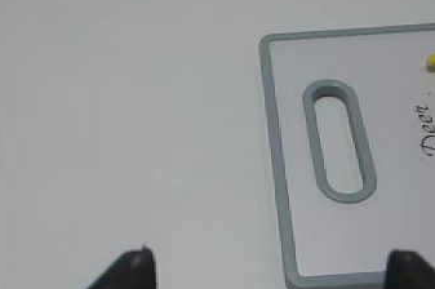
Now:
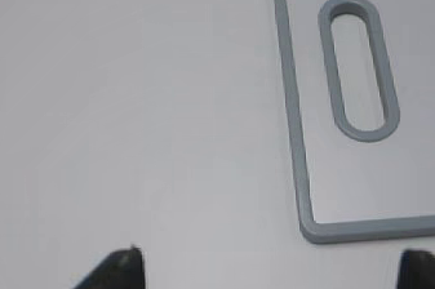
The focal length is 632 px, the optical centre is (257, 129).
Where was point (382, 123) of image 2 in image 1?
[361, 187]
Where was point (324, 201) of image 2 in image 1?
[308, 257]
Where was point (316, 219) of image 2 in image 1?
[301, 273]
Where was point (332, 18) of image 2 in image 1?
[315, 99]
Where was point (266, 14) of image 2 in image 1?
[255, 96]
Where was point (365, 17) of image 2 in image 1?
[345, 98]
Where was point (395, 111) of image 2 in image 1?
[372, 177]
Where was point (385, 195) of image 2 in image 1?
[365, 251]
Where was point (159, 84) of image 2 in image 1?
[156, 154]
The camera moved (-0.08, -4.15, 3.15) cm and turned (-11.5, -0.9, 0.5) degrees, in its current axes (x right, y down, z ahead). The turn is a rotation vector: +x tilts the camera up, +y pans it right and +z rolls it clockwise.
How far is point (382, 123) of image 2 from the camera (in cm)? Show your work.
Match in image 1: (361, 187)
Lens distortion: small
With the camera's turn undone = (361, 187) rotated by (11.5, 0.9, -0.5) degrees = (371, 59)
Disparity in y = 59 - 123 = -64 px
Pixels from centre = 59 - 129 = -70 px
Depth = (focal length × move down - pixels from centre × move ahead) / disparity = (632 × (-4.15) - (-70) × 3.15) / (-64) = (-2622.8 - (-220.5)) / (-64) = -2402.3 / (-64) = 37.5 cm
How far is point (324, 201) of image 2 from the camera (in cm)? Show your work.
Match in image 1: (308, 257)
Lens distortion: small
With the camera's turn undone = (308, 257) rotated by (11.5, 0.9, -0.5) degrees = (317, 128)
Disparity in y = 128 - 201 = -73 px
Pixels from centre = 128 - 129 = -1 px
Depth = (focal length × move down - pixels from centre × move ahead) / disparity = (632 × (-4.15) - (-1) × 3.15) / (-73) = (-2622.8 - (-3.15)) / (-73) = -2619.65 / (-73) = 35.9 cm
